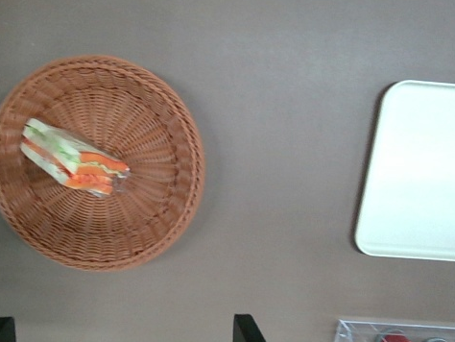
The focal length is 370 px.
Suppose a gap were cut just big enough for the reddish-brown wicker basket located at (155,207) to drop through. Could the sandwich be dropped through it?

Yes

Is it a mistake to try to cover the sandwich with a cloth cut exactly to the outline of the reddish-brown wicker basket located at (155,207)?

No

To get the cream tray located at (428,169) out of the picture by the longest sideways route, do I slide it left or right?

Left

